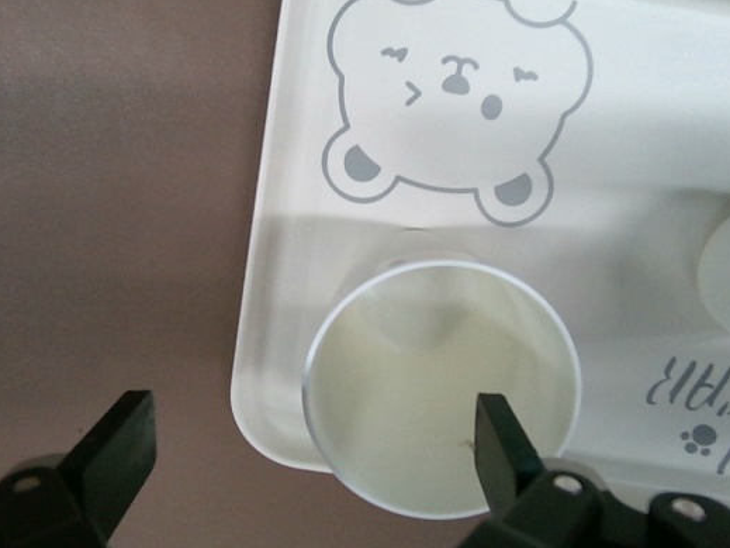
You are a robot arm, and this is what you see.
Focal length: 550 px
Does the part of the tray seen at (x=567, y=111) fall inside the right half of the frame?
Yes
Which edge of the cup, left or right as the camera sees it, should a person grab to hold it at the end farthest from the gripper?
Right
